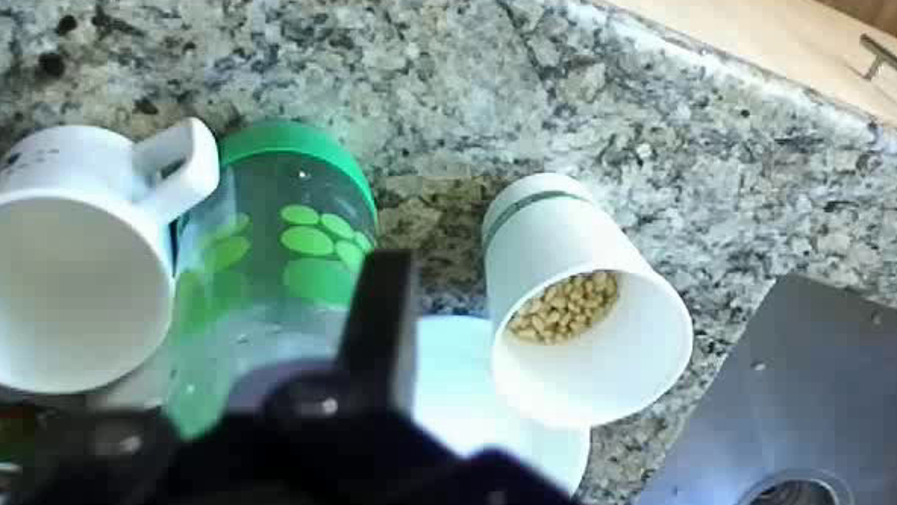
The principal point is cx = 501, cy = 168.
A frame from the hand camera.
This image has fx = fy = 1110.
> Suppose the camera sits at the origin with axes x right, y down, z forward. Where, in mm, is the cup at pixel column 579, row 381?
(36, 102, 530)
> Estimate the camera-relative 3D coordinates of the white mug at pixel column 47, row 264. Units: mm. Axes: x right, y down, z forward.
(-207, 45, 506)
